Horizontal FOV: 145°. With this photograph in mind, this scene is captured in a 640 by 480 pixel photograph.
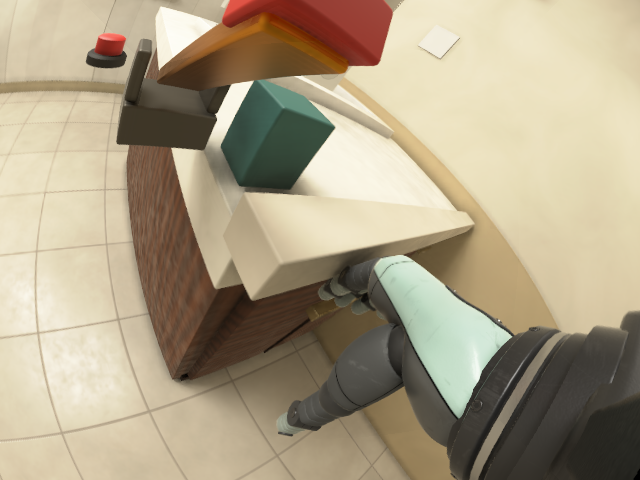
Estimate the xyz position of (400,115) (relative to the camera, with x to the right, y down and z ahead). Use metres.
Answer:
(0.299, -0.463, 0.830)

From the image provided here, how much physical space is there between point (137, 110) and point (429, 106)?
2.982 ft

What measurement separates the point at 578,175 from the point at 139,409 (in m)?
1.557

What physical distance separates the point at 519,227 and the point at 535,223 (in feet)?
0.184

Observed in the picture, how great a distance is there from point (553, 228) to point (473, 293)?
34.0 centimetres

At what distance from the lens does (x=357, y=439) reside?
91.5 centimetres

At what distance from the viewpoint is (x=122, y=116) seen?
0.307 feet

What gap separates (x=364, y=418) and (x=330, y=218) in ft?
4.093

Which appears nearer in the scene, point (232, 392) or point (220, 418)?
point (220, 418)

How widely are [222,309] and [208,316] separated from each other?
26 millimetres

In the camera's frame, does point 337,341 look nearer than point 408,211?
No

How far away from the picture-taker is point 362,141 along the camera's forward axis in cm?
50.4

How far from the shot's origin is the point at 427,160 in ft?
2.571

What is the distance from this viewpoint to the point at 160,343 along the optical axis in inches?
27.80

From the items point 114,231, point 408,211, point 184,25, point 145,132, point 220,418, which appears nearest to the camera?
point 145,132

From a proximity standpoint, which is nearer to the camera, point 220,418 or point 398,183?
point 398,183

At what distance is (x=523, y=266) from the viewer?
59.7 cm

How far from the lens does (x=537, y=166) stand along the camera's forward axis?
54.2 cm

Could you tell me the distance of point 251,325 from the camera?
0.417m

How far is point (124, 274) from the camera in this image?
31.86 inches

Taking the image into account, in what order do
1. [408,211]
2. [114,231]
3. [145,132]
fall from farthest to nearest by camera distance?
[114,231]
[408,211]
[145,132]

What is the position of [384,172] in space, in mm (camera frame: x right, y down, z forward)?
(116, -121, 433)

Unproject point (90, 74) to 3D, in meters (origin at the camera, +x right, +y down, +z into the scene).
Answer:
(-1.838, -1.325, 1.102)
